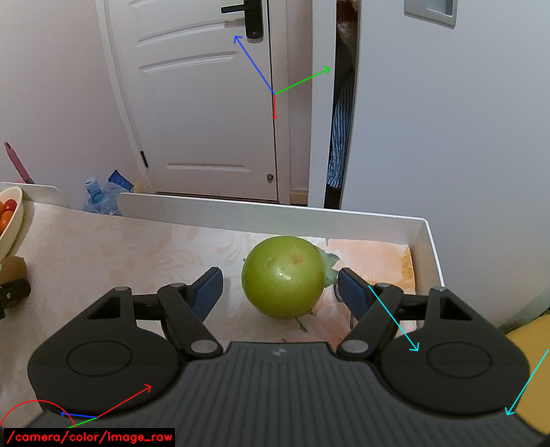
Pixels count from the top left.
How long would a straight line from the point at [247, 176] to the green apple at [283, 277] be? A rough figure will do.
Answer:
120 centimeters
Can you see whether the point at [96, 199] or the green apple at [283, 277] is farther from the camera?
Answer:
the point at [96, 199]
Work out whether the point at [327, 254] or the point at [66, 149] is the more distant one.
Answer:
the point at [66, 149]
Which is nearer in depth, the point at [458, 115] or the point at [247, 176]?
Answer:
the point at [458, 115]
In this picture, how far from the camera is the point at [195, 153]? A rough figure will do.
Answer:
125 centimeters
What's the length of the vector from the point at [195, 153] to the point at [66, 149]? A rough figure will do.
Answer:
66 centimeters
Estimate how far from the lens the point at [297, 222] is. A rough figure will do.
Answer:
19 centimeters
